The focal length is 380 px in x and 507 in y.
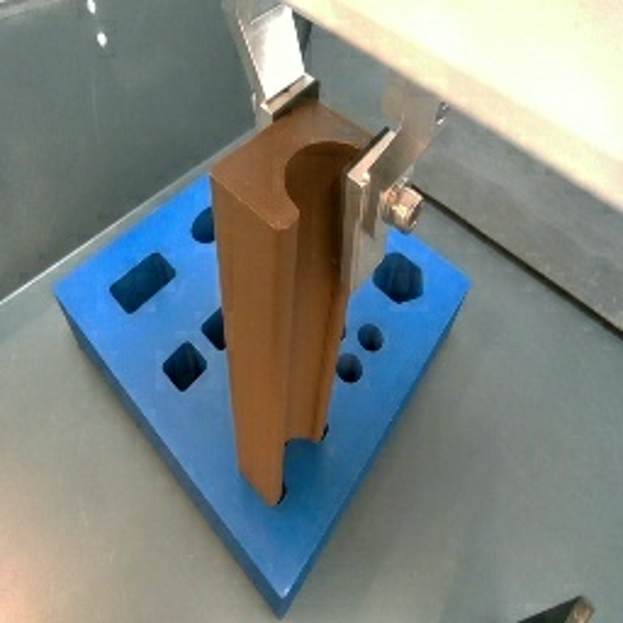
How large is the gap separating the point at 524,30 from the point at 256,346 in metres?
0.10

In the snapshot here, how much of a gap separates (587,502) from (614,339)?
0.14 metres

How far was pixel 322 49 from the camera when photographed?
0.47 metres

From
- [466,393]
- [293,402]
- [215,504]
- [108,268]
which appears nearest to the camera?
[293,402]

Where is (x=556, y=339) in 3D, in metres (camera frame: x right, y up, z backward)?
(0.232, -0.019, -0.346)

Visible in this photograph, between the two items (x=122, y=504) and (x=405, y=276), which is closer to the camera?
(x=122, y=504)

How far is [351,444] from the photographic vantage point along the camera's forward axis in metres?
0.23

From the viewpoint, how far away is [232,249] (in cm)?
11.7

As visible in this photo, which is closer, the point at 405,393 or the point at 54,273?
the point at 405,393

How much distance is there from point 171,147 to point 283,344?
33.3 cm

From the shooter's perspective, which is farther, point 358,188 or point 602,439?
point 602,439

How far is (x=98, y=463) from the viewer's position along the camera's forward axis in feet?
0.86

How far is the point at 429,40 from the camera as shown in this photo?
7.2 centimetres

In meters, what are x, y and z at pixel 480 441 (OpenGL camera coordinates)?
(0.136, -0.076, -0.291)

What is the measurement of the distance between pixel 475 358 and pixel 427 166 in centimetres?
18.2

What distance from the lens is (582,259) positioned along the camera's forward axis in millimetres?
359

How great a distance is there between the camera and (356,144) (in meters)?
0.12

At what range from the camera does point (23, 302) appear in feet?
1.06

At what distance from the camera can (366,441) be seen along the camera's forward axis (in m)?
0.23

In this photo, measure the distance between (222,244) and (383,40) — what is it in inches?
2.54

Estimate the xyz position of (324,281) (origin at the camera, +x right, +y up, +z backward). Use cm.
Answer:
(0.8, 0.9, -15.0)

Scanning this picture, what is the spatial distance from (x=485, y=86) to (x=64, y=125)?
0.36m

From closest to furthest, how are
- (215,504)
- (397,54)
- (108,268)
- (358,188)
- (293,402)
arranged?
1. (397,54)
2. (358,188)
3. (293,402)
4. (215,504)
5. (108,268)
